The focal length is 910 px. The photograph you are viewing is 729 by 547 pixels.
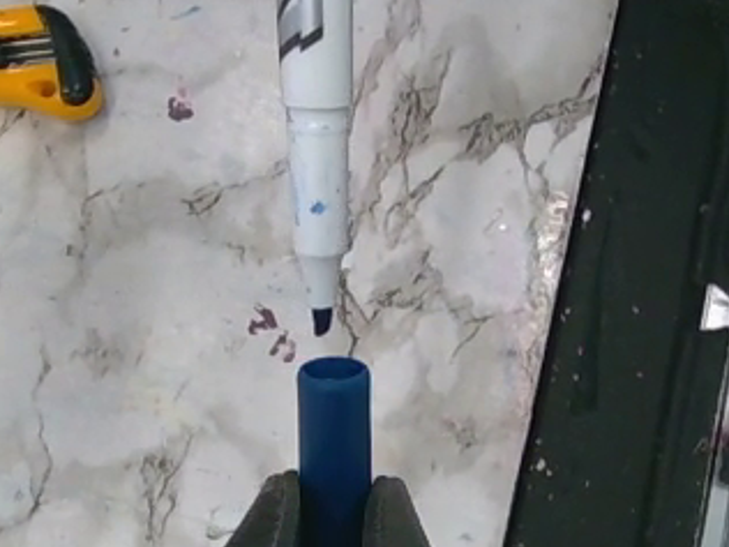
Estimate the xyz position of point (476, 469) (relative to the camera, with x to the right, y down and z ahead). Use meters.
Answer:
(0.036, 0.064, 0.289)

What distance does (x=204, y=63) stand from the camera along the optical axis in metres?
0.323

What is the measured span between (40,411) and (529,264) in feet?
0.551

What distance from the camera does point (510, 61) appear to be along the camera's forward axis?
33.0cm

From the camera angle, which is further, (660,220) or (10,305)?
(660,220)

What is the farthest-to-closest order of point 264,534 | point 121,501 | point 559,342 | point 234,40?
point 234,40 > point 559,342 > point 121,501 > point 264,534

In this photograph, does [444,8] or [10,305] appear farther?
[444,8]

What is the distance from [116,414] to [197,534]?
0.152 ft

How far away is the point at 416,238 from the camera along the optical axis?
310 mm

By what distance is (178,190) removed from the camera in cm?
31.0

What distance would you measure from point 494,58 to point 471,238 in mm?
67

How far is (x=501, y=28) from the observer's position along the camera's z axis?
0.333 m

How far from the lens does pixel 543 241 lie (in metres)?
0.312

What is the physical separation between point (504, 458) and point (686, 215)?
10.7 centimetres

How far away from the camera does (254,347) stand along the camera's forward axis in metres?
0.296

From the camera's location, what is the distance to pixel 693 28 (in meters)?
0.336

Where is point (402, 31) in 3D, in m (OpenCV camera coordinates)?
(0.014, -0.084, 0.330)

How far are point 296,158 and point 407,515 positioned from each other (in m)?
0.051

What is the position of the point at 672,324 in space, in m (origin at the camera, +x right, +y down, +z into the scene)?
(0.105, 0.017, 0.306)

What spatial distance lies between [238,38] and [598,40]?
128 mm

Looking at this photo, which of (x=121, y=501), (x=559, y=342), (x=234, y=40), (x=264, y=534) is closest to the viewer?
(x=264, y=534)

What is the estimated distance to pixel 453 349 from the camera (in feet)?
0.984
